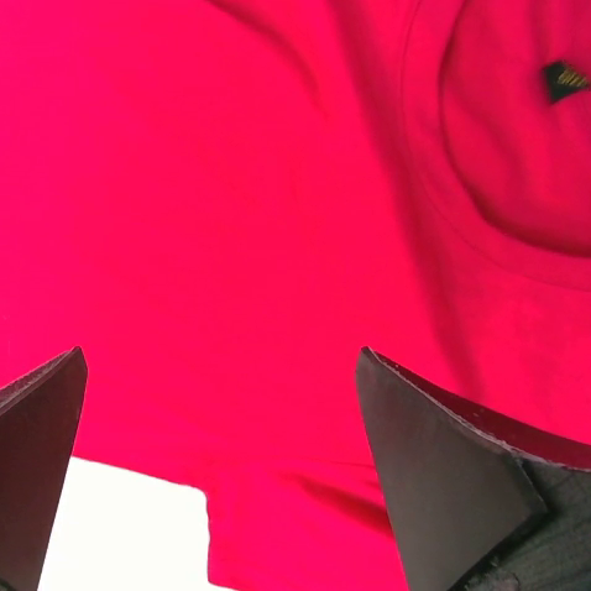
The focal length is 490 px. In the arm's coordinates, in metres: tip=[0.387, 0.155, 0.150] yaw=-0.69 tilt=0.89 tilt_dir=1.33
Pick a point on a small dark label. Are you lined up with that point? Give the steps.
Small dark label: pixel (568, 79)
Going straight down, the gripper lands at: (334, 312)
Offset right in the picture ≈ 0.101 m
Offset up in the picture ≈ 0.107 m
Picture right, in the arm's axes = (cos(yaw), sin(yaw)) = (cos(-0.69), sin(-0.69)) = (0.771, -0.637)
Picture up, in the arm's axes = (-sin(yaw), cos(yaw)) = (0.637, 0.771)
Move = offset right * picture right + offset up * picture up = 0.101 * (0.771, -0.637) + 0.107 * (0.637, 0.771) = (0.146, 0.018) m
Goal = tip + move = (0.387, 0.155) + (0.146, 0.018) = (0.533, 0.173) m
Length of the move = sqrt(0.146^2 + 0.018^2) = 0.147 m
Lined up (within 0.02 m)? 0.147 >= 0.02, so no
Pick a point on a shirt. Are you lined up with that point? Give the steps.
Shirt: pixel (178, 208)
Going straight down, the gripper lands at: (334, 312)
Offset right in the picture ≈ -0.099 m
Offset up in the picture ≈ 0.061 m
Picture right, in the arm's axes = (cos(yaw), sin(yaw)) = (cos(-0.69), sin(-0.69)) = (0.771, -0.637)
Picture up, in the arm's axes = (-sin(yaw), cos(yaw)) = (0.637, 0.771)
Move = offset right * picture right + offset up * picture up = -0.099 * (0.771, -0.637) + 0.061 * (0.637, 0.771) = (-0.037, 0.110) m
Goal = tip + move = (0.387, 0.155) + (-0.037, 0.110) = (0.350, 0.265) m
Length of the move = sqrt((-0.037)^2 + 0.110^2) = 0.116 m
Lined up (within 0.02 m)? 0.116 >= 0.02, so no
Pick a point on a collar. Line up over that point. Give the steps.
Collar: pixel (451, 203)
Going straight down, the gripper lands at: (334, 312)
Offset right in the picture ≈ 0.057 m
Offset up in the picture ≈ 0.056 m
Picture right, in the arm's axes = (cos(yaw), sin(yaw)) = (cos(-0.69), sin(-0.69)) = (0.771, -0.637)
Picture up, in the arm's axes = (-sin(yaw), cos(yaw)) = (0.637, 0.771)
Move = offset right * picture right + offset up * picture up = 0.057 * (0.771, -0.637) + 0.056 * (0.637, 0.771) = (0.080, 0.007) m
Goal = tip + move = (0.387, 0.155) + (0.080, 0.007) = (0.467, 0.162) m
Length of the move = sqrt(0.080^2 + 0.007^2) = 0.080 m
Lined up to begin with (within 0.02 m)? 0.080 >= 0.02, so no
